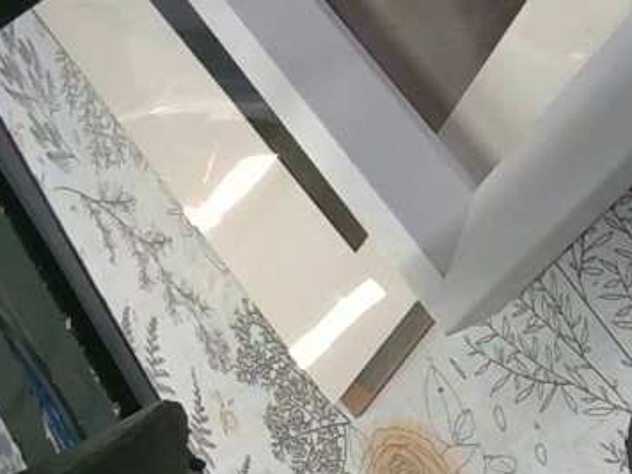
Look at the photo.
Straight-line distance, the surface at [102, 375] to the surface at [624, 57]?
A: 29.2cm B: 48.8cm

A

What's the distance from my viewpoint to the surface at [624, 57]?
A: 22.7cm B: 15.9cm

B

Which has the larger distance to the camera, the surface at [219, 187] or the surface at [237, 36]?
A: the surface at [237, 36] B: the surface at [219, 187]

B

